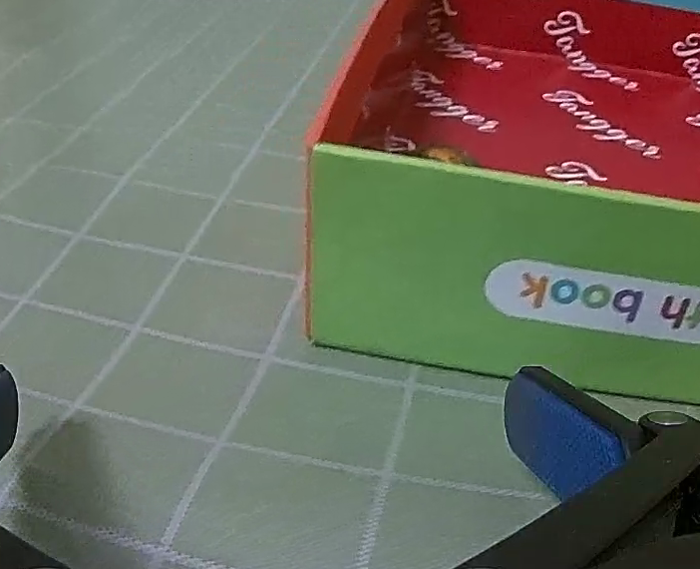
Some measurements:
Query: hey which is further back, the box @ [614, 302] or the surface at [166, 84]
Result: The surface at [166, 84].
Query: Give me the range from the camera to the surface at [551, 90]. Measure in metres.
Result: 0.313 m.
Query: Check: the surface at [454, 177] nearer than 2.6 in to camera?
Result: No.
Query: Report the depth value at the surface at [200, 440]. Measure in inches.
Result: 6.2 in.
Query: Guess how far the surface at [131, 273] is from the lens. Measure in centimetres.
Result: 20.4 cm.
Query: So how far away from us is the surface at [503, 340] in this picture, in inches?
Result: 6.7 in.
